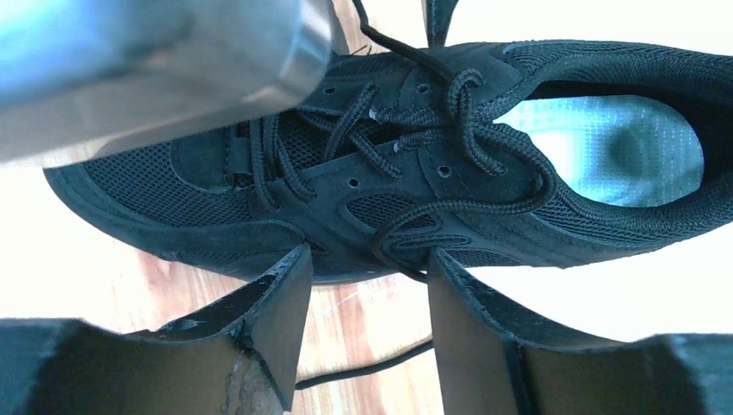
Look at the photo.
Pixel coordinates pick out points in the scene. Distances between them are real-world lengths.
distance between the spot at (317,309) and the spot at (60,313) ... 5.3 inches
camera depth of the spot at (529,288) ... 8.4 inches
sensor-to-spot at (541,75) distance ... 4.3 inches
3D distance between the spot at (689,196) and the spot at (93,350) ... 6.2 inches
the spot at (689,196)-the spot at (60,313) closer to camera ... the spot at (689,196)
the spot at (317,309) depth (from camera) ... 8.0 inches
